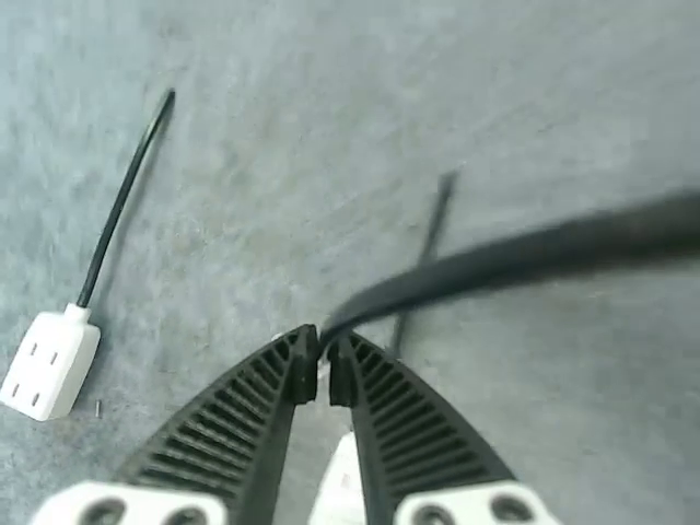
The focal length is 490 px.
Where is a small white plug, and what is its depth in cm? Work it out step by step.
Pixel: (51, 361)
Opposite edges: (20, 345), (85, 374)
Span in pixels = sqrt((85 - 20)^2 + (374 - 345)^2) = 71 px
Physical span ≈ 3.8 cm
Depth = focal length * physical span / span in pixels = 490 * 3.8 / 71 = 26.2 cm
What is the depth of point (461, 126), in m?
0.271
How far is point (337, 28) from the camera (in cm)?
29.0
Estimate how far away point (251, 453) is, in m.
0.086
